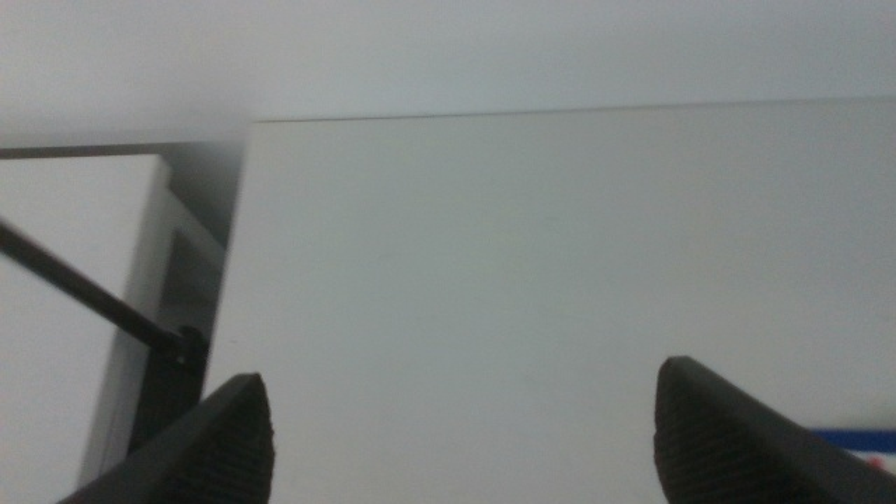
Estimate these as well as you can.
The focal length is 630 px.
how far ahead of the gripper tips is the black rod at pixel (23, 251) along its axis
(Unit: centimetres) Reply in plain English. Ignoring sideways offset, the black rod at pixel (23, 251) is ahead of the fingertips along the tool axis by 27.8 cm.
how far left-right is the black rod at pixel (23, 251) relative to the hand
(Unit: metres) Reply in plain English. The lateral move that lines the hand up with the black rod at pixel (23, 251) is 0.272 m to the left.
